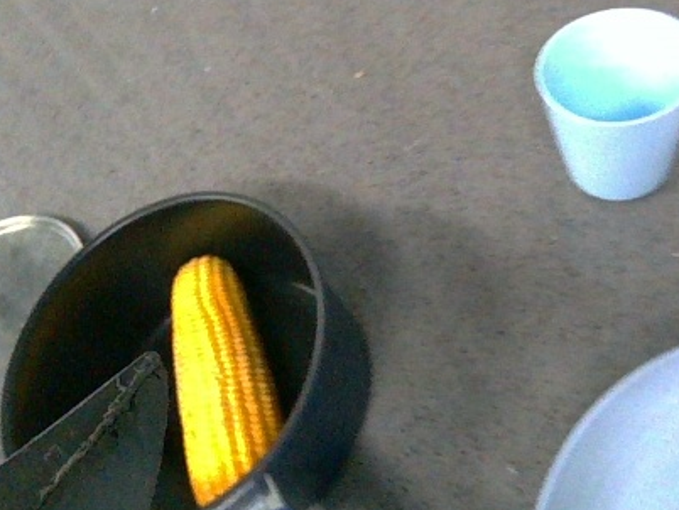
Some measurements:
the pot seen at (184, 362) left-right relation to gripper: left
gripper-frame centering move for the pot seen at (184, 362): left 4.5 inches, down 6.6 inches
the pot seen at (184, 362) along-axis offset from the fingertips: 7.4 inches
